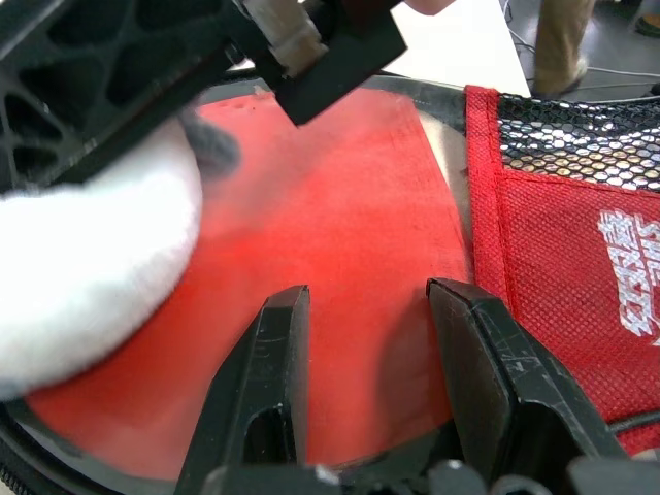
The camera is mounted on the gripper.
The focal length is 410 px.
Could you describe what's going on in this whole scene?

Two black gripper jaws reach up from the bottom over a broad, rounded red surface with a dark edge. A white fluffy object and a black mechanical part come in from the left, while a red mesh bag with white Chinese characters sits on the right. In the background, part of someone's leg and shoe and some cables on a grey floor can be seen.

distance camera the paddle located at (x=340, y=237)
A rough figure will do. Answer in a sentence.

The paddle located at (x=340, y=237) lies at roughly 0.12m from the camera.

Between the spot at (x=594, y=163) and the paddle located at (x=340, y=237), how far is it? A rough figure will do. Answer in a sentence.

The straight-line distance between the paddle located at (x=340, y=237) and the spot at (x=594, y=163) is 0.08m.

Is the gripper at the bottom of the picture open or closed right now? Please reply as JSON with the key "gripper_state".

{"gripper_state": "open"}

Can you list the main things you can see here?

Black gripper jaws, a rounded red surface, a white fluffy object, a red mesh bag, a black mechanical part

